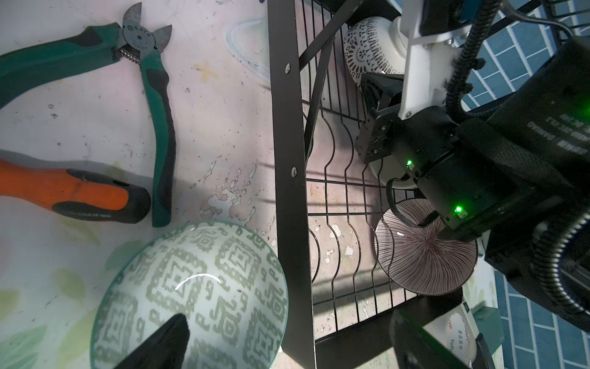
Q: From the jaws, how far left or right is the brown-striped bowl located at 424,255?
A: 20.0 centimeters to the right
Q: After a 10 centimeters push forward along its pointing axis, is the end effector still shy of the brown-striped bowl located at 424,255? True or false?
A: true
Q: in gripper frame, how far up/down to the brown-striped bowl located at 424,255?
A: 11.0 centimeters down
